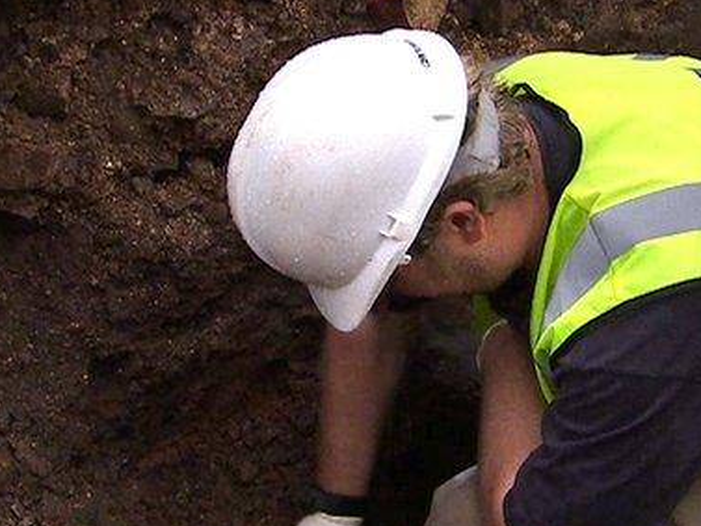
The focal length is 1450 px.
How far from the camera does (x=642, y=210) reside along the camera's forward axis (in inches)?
82.8

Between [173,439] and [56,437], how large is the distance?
32 centimetres

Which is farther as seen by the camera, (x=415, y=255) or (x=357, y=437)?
(x=357, y=437)

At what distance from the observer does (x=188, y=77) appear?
284 centimetres

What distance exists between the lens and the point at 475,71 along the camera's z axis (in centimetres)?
236

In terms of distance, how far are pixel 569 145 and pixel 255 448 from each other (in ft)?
3.89

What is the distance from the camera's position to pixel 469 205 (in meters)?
2.19

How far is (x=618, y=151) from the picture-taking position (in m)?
2.20

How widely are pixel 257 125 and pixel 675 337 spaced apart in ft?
2.21

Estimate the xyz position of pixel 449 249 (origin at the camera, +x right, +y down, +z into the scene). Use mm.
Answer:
(152, -20, 2249)

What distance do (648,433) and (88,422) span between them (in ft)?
4.10

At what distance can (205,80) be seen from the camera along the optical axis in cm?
285

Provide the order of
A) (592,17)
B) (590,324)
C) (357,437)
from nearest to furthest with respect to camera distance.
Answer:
(590,324), (357,437), (592,17)

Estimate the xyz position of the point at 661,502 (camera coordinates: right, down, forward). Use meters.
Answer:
(0.46, 0.36, 2.15)

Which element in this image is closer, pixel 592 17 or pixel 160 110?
pixel 160 110

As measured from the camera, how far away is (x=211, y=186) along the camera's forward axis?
290cm

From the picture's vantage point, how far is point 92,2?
279 centimetres

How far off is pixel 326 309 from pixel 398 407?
898 millimetres

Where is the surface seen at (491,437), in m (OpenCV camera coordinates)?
(0.24, 0.30, 2.47)

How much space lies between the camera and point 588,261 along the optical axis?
2.14 m

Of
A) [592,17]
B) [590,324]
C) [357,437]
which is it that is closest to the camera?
[590,324]

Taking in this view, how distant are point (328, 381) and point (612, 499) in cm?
79
